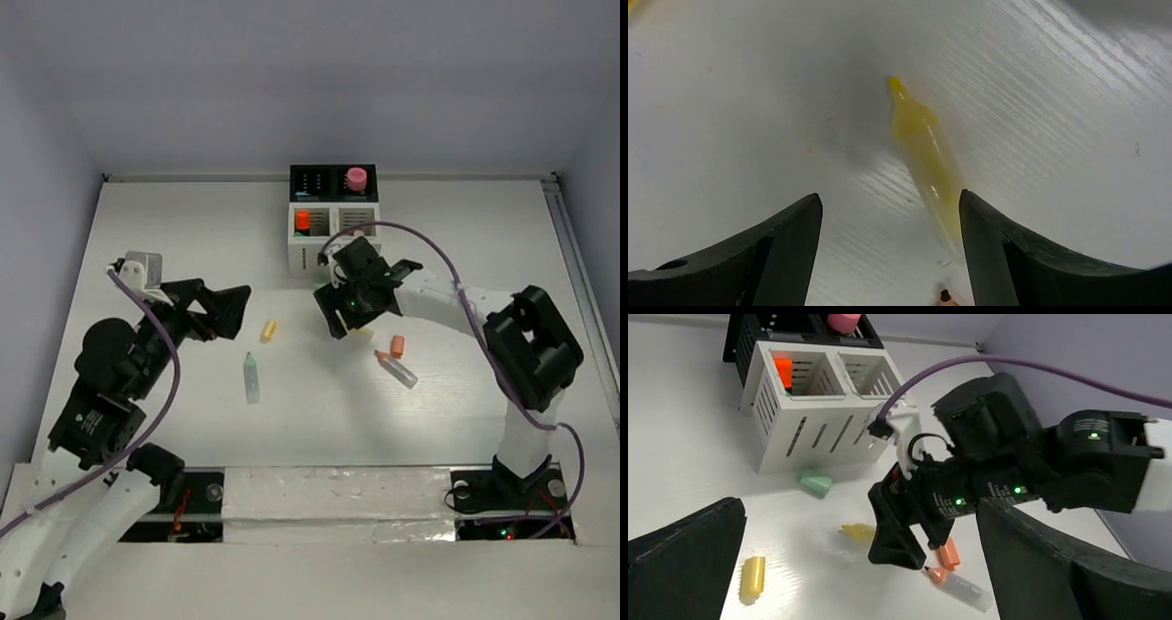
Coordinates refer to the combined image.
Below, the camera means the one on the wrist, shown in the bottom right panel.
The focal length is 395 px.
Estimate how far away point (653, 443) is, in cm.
47.2
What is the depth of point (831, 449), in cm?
52.4
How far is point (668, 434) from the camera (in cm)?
48.8
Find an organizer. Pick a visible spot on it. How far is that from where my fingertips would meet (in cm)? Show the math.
Where the fingertips would meet: at (859, 504), depth ≈ 14.9 cm
Organizer: at (817, 411), depth ≈ 44.2 cm
Ahead = object depth − fingertip depth = 44.2 − 14.9 = 29.3 cm
Right of the fingertips ≈ -5.9 cm
Down from the fingertips ≈ -7.3 cm
Straight-line distance = √(ahead² + right² + down²) = √(29.3² + (-5.9)² + (-7.3)²) = 30.8 cm
